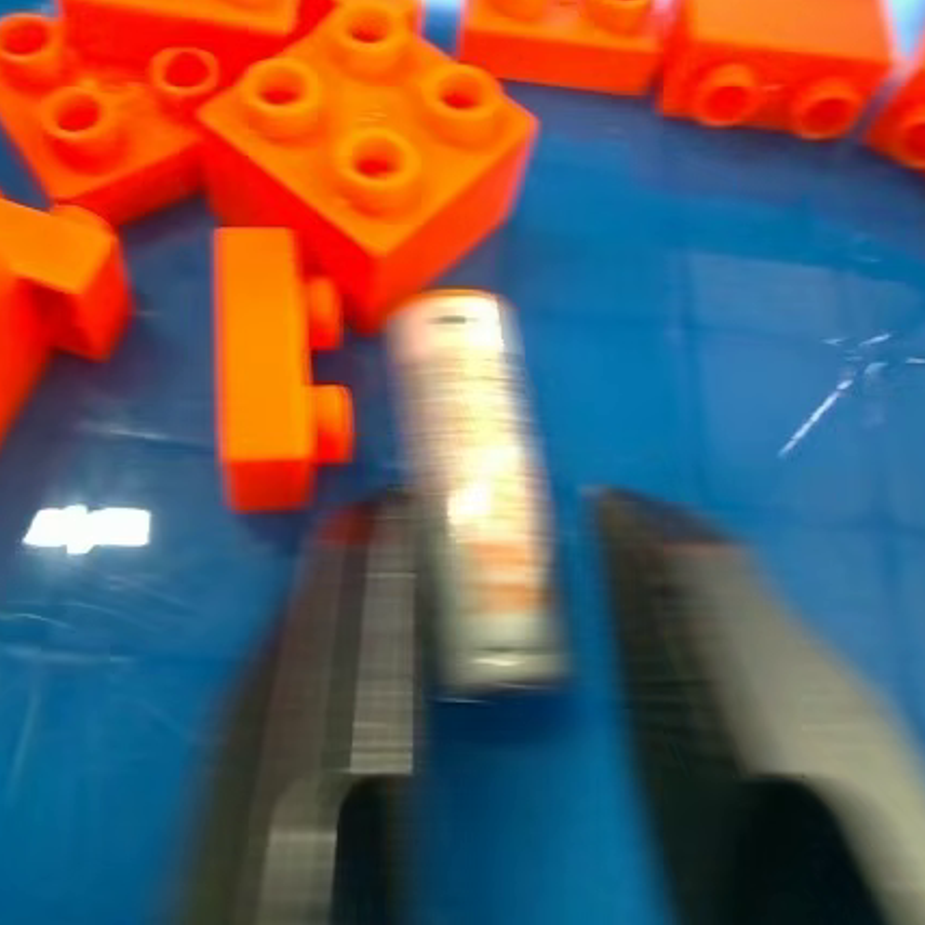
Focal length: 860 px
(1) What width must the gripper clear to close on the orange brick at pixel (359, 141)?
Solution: About 0.038 meters.
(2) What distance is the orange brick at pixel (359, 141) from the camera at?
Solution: About 0.110 meters.
